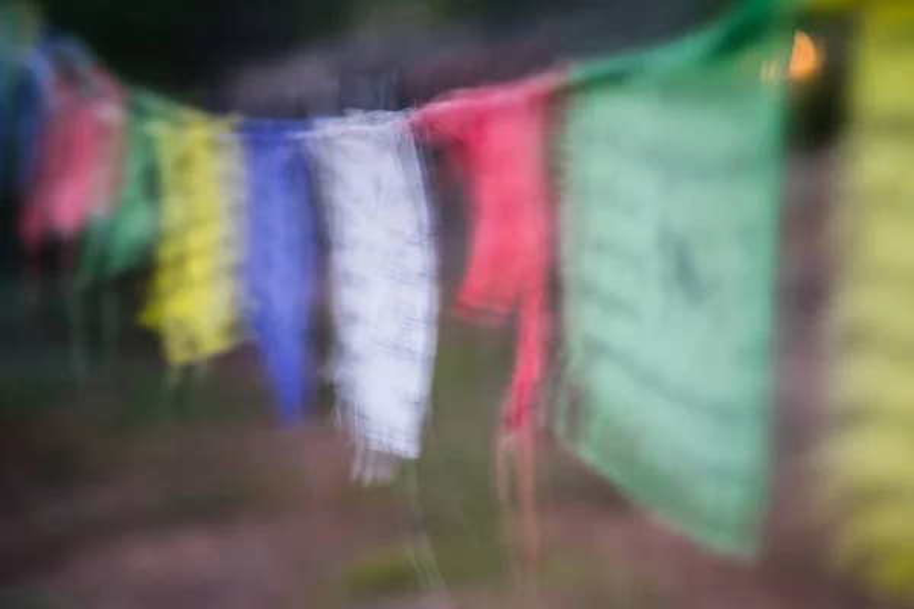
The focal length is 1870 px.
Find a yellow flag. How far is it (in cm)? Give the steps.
Position in the image: (194, 242)
Opposite edges: (191, 111), (194, 361)
Size in pixels = sqrt((194 - 191)**2 + (361 - 111)**2) = 250 px
Physical size ~ 20.5 cm
Distance from the camera = focal length * physical size / size in pixels = 1870 * 20.5 / 250 = 153.3 cm
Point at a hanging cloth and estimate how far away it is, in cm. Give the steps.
Position in the image: (506, 256)
Opposite edges: (492, 87), (529, 585)
Size in pixels = sqrt((529 - 492)**2 + (585 - 87)**2) = 499 px
Physical size ~ 31.4 cm
Distance from the camera = focal length * physical size / size in pixels = 1870 * 31.4 / 499 = 117.7 cm
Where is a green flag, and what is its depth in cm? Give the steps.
Position in the image: (675, 282)
Opposite edges: (675, 524), (680, 44)
Size in pixels = sqrt((680 - 675)**2 + (524 - 44)**2) = 480 px
Physical size ~ 26.6 cm
Distance from the camera = focal length * physical size / size in pixels = 1870 * 26.6 / 480 = 103.6 cm
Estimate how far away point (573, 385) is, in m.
1.164
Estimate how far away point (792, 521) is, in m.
2.050
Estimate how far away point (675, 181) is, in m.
1.031
